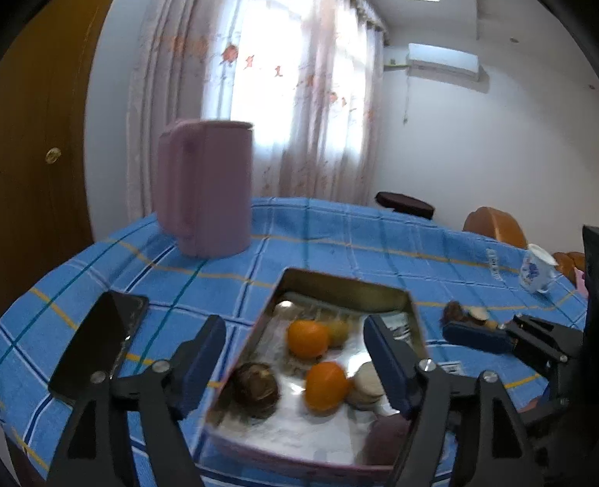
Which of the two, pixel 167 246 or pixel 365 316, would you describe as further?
pixel 167 246

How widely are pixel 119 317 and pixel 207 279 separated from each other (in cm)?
12.9

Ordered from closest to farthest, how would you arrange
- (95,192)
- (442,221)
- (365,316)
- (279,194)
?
(365,316) < (95,192) < (279,194) < (442,221)

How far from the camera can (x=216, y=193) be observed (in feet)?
1.072

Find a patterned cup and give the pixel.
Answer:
(536, 271)

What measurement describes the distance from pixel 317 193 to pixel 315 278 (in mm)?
1554

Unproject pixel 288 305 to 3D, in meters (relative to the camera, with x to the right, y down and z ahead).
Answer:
(-0.012, 0.071, 0.265)

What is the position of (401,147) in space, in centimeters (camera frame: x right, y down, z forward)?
(113.7, -107.7, 231.6)

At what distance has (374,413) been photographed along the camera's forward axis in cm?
14.9

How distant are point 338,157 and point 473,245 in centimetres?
161.2

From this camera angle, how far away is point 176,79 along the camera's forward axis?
2.143 ft

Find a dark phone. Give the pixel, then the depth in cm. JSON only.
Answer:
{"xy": [99, 341], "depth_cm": 15.6}

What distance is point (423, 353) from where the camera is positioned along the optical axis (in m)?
0.166

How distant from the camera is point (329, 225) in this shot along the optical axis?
0.464m

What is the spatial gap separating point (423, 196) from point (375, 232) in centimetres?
228.4

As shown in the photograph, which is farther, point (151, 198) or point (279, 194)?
point (279, 194)

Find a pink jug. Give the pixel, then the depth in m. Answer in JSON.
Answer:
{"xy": [206, 188], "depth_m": 0.317}

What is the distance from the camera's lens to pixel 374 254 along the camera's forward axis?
42.6cm

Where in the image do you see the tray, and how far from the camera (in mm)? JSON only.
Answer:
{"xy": [341, 289], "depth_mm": 265}

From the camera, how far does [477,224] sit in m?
1.480

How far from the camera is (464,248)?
447 millimetres
